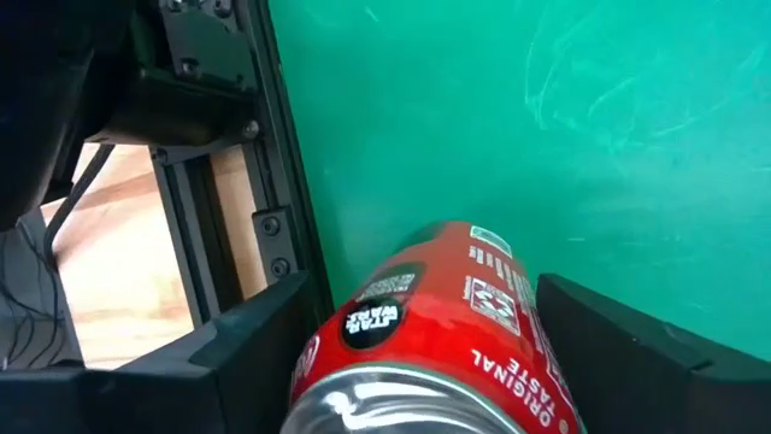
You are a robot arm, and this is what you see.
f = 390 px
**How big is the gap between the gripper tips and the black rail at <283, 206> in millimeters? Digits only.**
93

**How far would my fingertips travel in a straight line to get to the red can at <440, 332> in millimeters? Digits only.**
37

